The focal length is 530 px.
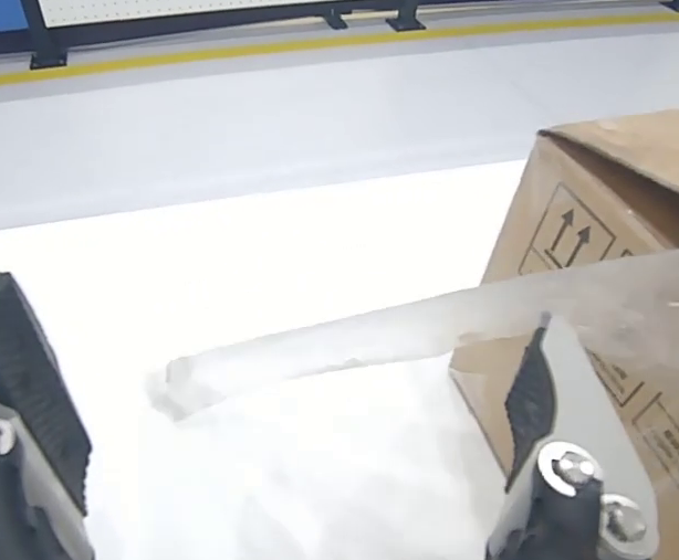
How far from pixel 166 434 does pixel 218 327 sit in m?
0.081

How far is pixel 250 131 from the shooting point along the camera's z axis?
1.683m

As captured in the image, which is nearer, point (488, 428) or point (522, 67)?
point (488, 428)

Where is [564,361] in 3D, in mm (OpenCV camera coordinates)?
(44, 16, 110)

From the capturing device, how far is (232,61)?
1.994 metres

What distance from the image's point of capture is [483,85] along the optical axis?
1.984m

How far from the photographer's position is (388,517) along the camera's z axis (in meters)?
0.265

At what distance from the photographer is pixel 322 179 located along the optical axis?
1.530 m

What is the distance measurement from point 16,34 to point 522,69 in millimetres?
1899

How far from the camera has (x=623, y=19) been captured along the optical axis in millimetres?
2501

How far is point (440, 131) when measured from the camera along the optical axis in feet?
5.759

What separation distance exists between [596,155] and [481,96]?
1869 mm

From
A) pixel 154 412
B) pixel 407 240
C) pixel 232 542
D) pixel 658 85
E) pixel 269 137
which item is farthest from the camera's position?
pixel 658 85

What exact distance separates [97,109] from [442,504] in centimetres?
181.4

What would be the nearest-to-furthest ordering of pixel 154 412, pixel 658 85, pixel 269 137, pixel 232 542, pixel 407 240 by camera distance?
pixel 232 542 → pixel 154 412 → pixel 407 240 → pixel 269 137 → pixel 658 85

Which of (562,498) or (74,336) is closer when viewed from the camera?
(562,498)

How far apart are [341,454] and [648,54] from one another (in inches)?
99.94

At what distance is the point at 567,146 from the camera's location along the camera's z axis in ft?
0.683

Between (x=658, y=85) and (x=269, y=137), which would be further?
(x=658, y=85)

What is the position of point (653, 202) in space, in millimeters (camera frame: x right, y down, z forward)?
(104, -26, 187)

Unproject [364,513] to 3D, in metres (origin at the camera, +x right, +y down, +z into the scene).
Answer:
(0.013, 0.117, 0.265)

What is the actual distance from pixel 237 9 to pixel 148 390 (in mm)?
2063

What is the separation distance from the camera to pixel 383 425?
0.302 m
